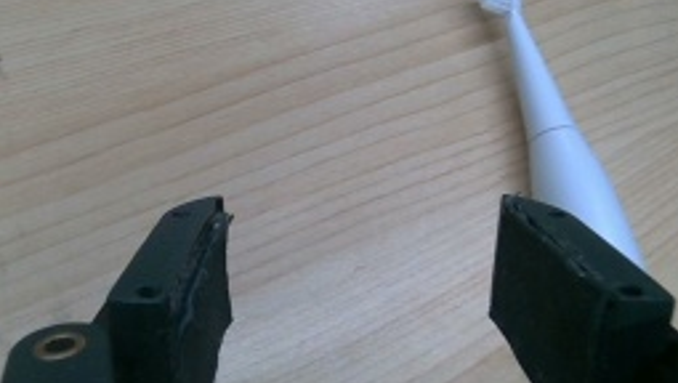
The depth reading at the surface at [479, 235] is 18 centimeters.
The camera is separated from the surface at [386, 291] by 17 centimeters.
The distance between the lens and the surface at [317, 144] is 19 centimeters.
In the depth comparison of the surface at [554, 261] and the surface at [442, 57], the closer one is the surface at [554, 261].
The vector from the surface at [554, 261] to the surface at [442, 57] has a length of 15 centimeters.
